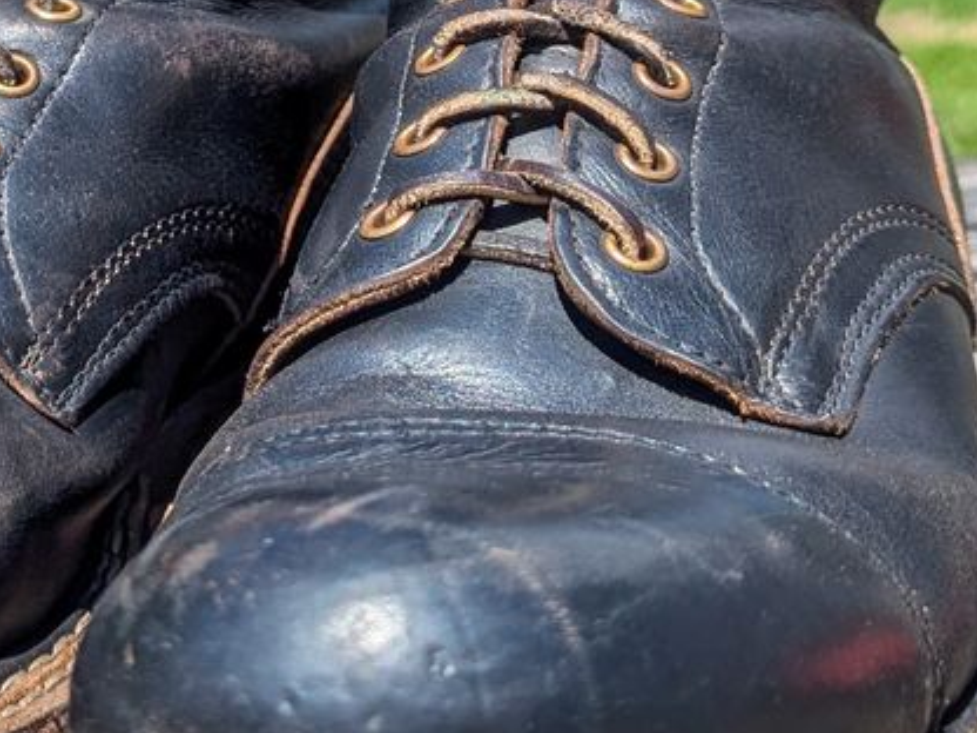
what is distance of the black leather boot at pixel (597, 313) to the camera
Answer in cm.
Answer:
48.3
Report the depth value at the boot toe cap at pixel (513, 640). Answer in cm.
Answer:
41.2
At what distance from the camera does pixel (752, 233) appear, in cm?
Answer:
50.5
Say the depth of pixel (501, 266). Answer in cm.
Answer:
49.5
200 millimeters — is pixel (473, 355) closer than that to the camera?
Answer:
No
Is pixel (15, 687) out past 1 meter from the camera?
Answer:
No
